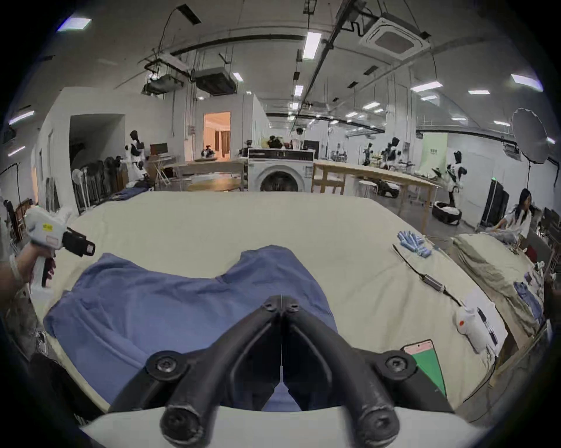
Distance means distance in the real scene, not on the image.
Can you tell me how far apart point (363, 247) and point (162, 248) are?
2.024 ft

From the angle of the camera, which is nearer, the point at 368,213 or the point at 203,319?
the point at 203,319

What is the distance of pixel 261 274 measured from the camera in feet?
1.081

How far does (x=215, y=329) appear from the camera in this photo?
0.214m

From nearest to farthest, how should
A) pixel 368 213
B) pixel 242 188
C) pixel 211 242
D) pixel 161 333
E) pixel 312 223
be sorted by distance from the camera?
1. pixel 161 333
2. pixel 211 242
3. pixel 312 223
4. pixel 368 213
5. pixel 242 188

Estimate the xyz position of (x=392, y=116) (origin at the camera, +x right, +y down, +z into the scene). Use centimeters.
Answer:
(423.7, -408.2, 448.2)

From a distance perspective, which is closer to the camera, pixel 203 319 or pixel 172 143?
pixel 203 319

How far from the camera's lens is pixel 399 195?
3.605 meters

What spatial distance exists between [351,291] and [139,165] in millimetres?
4334

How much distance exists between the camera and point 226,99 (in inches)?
192.06

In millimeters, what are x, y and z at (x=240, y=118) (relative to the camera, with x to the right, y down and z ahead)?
(-1506, -3942, 5249)

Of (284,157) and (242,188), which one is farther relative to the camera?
(242,188)

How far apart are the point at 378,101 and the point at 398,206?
5356 millimetres

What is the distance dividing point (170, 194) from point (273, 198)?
0.738 m

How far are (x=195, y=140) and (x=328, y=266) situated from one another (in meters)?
6.986

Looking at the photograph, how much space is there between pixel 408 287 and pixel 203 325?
1.466ft

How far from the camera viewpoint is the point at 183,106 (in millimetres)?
4249

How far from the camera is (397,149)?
309.8cm

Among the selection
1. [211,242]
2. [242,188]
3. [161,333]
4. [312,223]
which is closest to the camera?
[161,333]

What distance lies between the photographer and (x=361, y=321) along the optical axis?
0.245 metres

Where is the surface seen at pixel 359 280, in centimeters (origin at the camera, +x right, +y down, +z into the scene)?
(18.4, 13.2, 34.6)

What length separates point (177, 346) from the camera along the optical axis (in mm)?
172

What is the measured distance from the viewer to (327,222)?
649 millimetres
